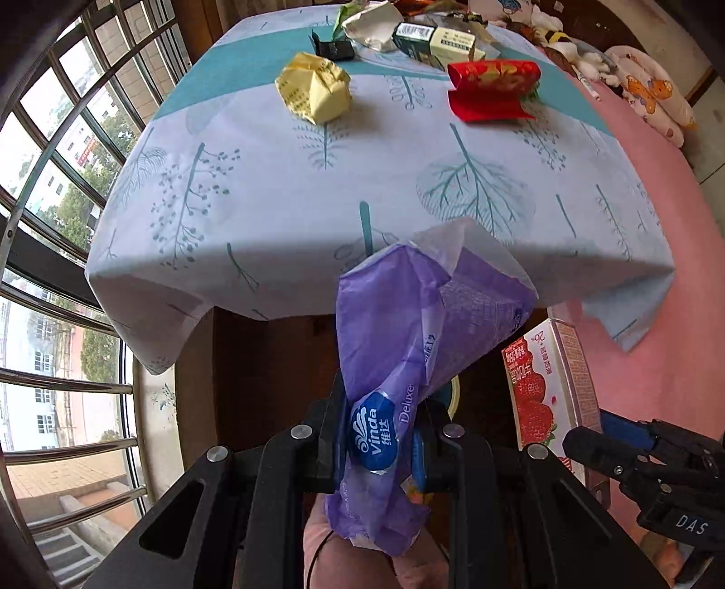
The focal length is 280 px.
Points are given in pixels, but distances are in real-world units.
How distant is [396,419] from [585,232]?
0.584 feet

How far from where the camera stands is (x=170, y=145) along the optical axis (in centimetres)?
14.4

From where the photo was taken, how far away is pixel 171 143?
0.475ft

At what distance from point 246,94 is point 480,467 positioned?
0.908 ft

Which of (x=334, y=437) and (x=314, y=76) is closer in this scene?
(x=334, y=437)

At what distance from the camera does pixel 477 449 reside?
0.067 m

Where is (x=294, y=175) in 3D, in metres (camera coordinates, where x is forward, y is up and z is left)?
(0.139, 0.075, 0.045)

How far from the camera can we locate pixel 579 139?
0.183 meters

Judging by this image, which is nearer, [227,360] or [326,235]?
[326,235]

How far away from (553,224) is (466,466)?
0.156 meters

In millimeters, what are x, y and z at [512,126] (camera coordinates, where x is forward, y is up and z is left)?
(170, 149, -112)

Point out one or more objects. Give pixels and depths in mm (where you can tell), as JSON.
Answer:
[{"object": "tablecloth", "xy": [316, 199], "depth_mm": 135}, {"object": "crumpled yellow paper", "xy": [314, 86], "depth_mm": 124}, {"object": "red packet", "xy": [491, 89], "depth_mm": 151}, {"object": "green-and-cream carton", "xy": [432, 41]}, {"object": "crumpled purple Vinda tissue wrapper", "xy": [421, 344], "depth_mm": 83}, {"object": "small black box", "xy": [333, 47]}]

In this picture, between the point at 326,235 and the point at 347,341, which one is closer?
the point at 347,341

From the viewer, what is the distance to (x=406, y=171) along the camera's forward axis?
14.5cm

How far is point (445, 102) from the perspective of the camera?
0.170 metres

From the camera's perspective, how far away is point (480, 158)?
154 mm

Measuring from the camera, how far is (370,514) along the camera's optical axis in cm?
8.2

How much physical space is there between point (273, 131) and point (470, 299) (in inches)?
6.43
